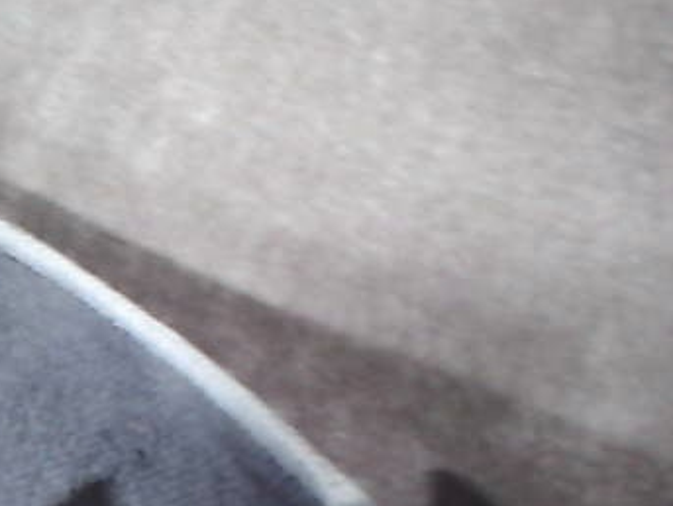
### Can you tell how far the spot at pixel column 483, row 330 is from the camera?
13.7 centimeters

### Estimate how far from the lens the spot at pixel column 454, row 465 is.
13.2 centimeters

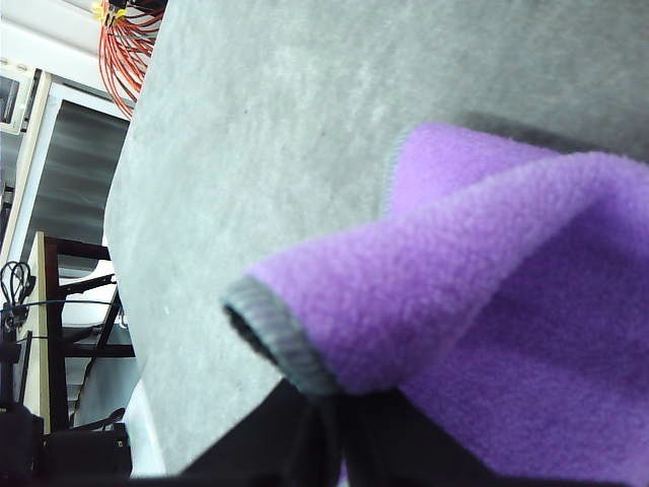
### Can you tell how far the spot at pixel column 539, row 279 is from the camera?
11.9 centimeters

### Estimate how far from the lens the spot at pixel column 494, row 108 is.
16.2 centimeters

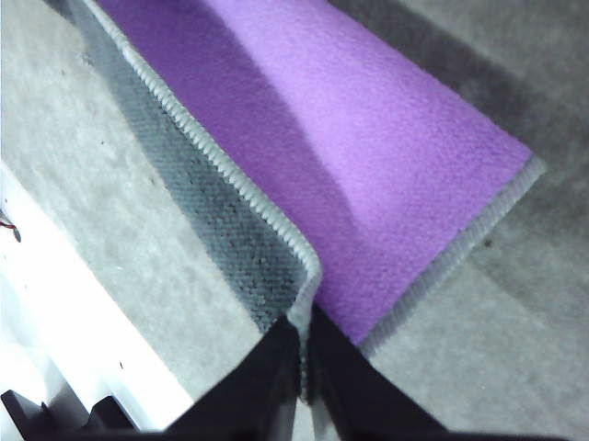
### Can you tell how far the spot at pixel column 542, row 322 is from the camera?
14.9 centimeters

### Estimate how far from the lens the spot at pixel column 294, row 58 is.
16.5 centimeters

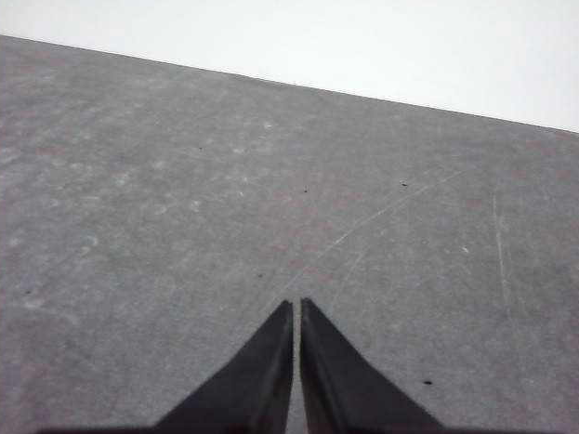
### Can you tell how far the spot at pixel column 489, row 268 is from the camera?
34.2 centimeters

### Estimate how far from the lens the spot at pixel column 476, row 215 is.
41.2 centimeters

